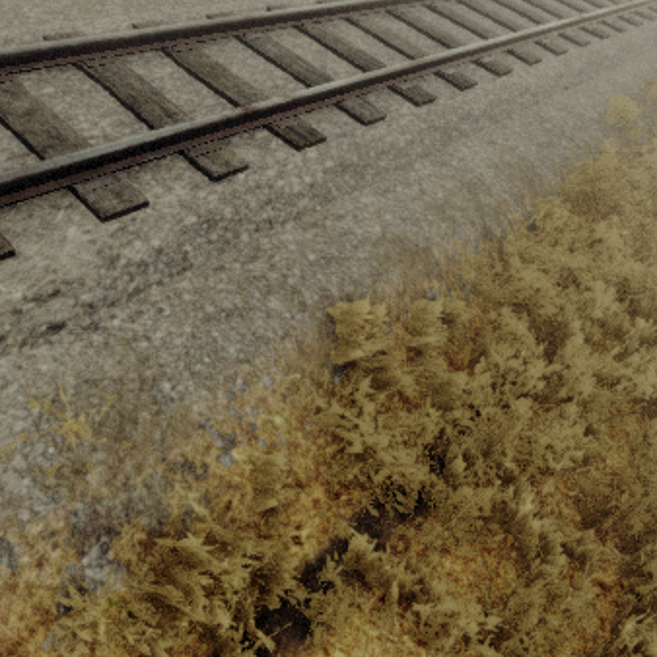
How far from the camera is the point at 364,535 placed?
149 inches

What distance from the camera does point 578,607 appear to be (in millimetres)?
3996

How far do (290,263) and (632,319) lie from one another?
3735mm

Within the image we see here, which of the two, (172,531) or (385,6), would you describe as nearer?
(172,531)

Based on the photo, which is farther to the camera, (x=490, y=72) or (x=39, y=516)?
(x=490, y=72)

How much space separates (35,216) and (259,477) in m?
2.26

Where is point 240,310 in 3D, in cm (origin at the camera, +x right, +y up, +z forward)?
(-61, 15, 425)

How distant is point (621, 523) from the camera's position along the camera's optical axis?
13.9ft

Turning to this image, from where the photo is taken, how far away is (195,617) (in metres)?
3.16

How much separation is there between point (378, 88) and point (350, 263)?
2772 millimetres

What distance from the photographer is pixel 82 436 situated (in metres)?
3.38

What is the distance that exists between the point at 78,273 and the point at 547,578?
347 centimetres

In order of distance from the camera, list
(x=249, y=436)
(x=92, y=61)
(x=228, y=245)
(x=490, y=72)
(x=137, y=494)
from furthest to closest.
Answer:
(x=490, y=72)
(x=92, y=61)
(x=228, y=245)
(x=249, y=436)
(x=137, y=494)

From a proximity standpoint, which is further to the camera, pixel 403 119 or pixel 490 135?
pixel 490 135

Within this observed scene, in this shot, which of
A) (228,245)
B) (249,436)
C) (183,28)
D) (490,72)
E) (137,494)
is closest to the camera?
(137,494)

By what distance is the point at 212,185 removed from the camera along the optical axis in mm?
4819

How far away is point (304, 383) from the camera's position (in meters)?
4.24

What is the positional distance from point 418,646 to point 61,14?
6.67m

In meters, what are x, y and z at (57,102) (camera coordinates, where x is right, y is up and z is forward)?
(-2.29, 1.92, 5.00)

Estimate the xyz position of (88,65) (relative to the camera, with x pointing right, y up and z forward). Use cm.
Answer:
(-220, 242, 538)

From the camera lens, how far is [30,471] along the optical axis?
3.22 metres

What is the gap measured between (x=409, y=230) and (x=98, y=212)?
258 cm

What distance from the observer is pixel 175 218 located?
4473mm
